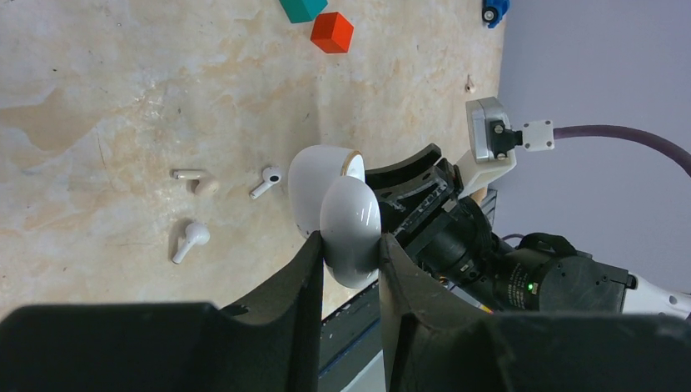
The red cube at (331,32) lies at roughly 31 cm from the camera.
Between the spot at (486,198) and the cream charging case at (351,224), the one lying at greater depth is the spot at (486,198).
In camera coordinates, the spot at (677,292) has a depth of 31 cm.
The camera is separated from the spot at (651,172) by 68 cm.
